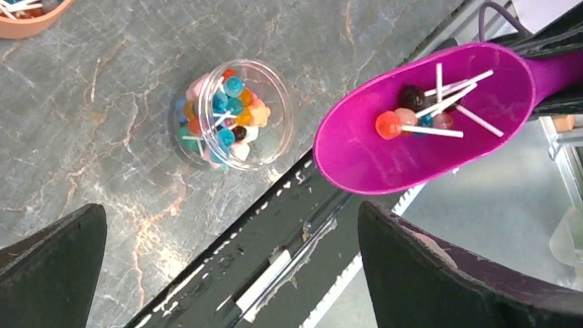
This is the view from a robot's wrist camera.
| fingertip-to-magenta scoop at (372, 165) lateral offset | 68 mm right |
| range to the tan oval tray at (6, 25) from gripper tips | 198 mm |
| fingertip advance needed to reach the magenta scoop | 49 mm |
